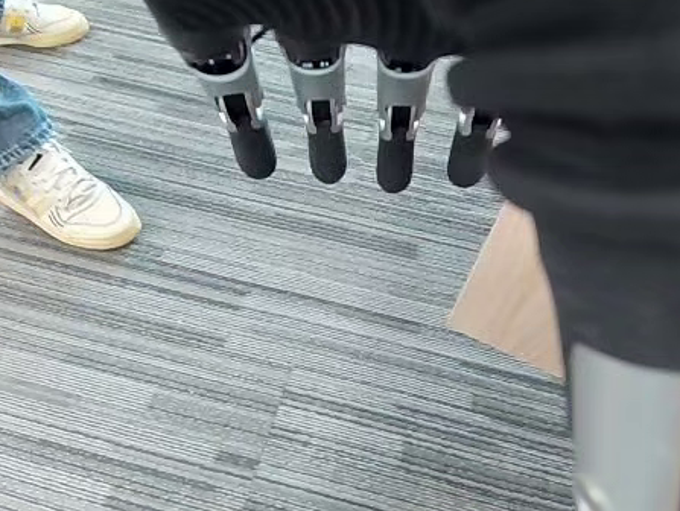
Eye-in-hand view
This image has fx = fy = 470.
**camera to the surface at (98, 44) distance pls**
roughly 850 millimeters

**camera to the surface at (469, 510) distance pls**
roughly 444 millimeters

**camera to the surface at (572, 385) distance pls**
roughly 74 millimeters

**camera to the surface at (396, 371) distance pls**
roughly 521 millimeters

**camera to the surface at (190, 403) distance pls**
roughly 498 millimeters

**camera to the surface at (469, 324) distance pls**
roughly 514 millimeters

